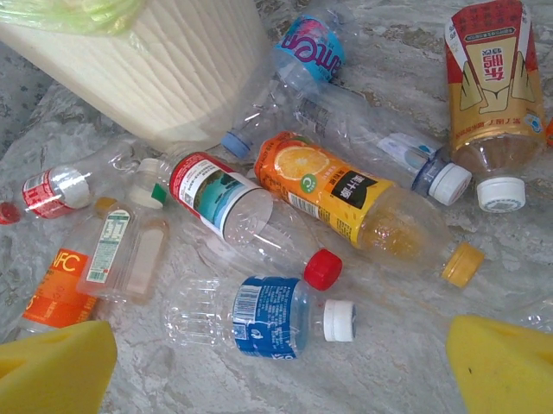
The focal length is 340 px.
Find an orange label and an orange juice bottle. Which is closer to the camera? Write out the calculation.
Orange label: pixel (56, 305), depth ~ 33.5 cm
Orange juice bottle: pixel (386, 220), depth ~ 25.4 cm
Depths: 25.4 < 33.5
Answer: orange juice bottle
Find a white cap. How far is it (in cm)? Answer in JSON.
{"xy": [502, 194], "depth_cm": 24.2}
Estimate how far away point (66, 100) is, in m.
0.609
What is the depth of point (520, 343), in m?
0.073
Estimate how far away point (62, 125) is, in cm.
57.6
